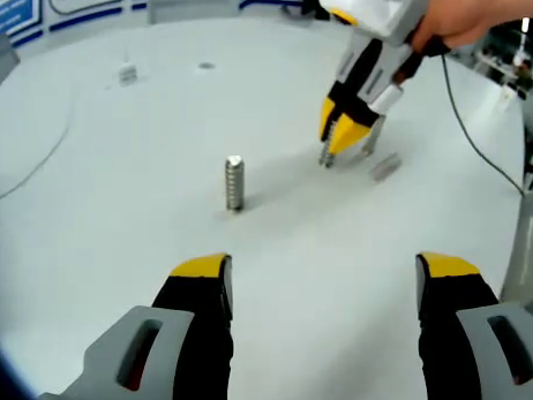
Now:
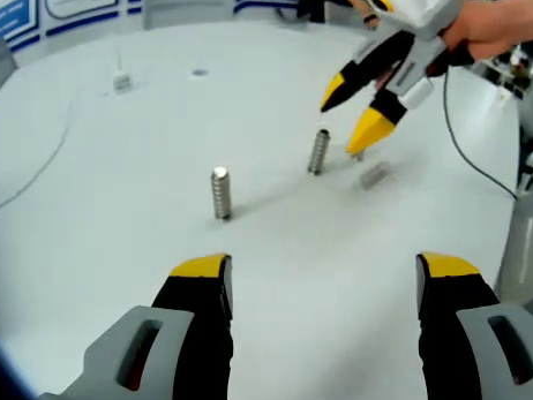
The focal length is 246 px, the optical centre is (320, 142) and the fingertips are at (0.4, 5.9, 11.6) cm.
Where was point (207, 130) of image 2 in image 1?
[215, 122]
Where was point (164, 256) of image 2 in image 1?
[171, 250]
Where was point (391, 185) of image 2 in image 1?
[400, 178]
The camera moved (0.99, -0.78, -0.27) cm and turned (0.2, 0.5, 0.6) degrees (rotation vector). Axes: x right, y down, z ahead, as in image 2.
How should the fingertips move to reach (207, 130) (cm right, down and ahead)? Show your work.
Same point in image 1: (215, 122)
Lens distortion: small
Corrected for the turn = (215, 122) rotated by (-0.2, -0.5, -0.6) degrees = (212, 124)
Parallax in y = 124 - 130 = -6 px, too small to triangulate
Depth ~ 30.5 cm
Right of the camera ~ -15.2 cm
Down from the camera ~ -1.6 cm
Offset = (right, down, depth) - fingertips = (-15.2, -1.6, 30.5) - (0.4, 5.9, 11.6) = (-15.6, -7.5, 18.9) cm
Would the fingertips close on that exact spot? no
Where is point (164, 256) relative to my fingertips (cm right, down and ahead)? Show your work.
Same point in image 1: (171, 250)
Lens distortion: too large to triangulate
Depth ~ 15.9 cm
Right of the camera ~ -13.1 cm
Down from the camera ~ 9.5 cm
Offset = (right, down, depth) - fingertips = (-13.1, 9.5, 15.9) - (0.4, 5.9, 11.6) = (-13.5, 3.6, 4.3) cm
Would the fingertips close on that exact spot? no
